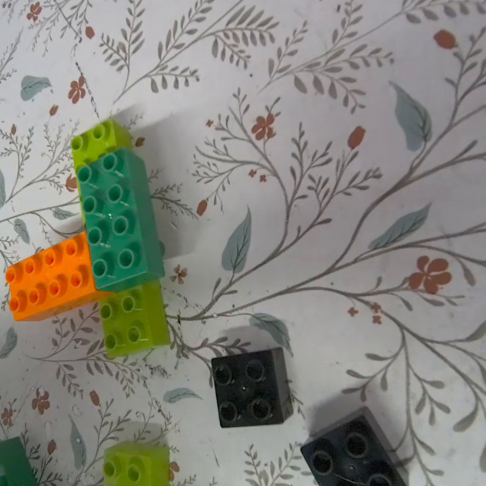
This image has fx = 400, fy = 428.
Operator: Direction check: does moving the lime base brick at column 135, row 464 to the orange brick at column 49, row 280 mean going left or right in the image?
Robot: left
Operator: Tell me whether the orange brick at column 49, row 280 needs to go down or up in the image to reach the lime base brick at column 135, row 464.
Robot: down
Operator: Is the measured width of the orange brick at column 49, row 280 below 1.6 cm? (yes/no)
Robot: no
